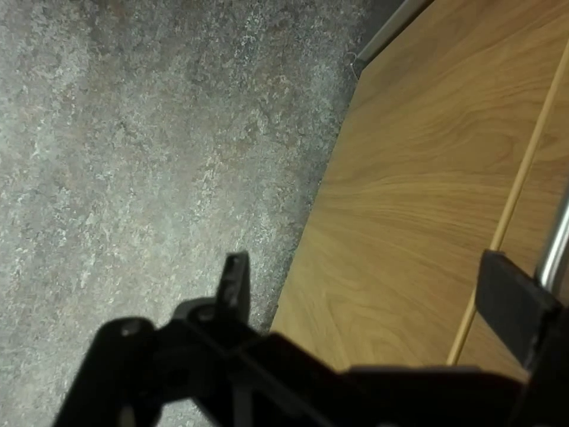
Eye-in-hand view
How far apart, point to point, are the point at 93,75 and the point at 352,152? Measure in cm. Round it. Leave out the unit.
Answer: 55
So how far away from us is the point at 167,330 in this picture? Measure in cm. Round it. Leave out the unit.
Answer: 12
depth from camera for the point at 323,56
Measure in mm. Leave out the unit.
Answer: 883
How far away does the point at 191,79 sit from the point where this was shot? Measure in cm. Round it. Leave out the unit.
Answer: 86
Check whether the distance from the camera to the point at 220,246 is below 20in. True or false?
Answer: false
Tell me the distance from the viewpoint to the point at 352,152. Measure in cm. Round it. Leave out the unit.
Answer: 63
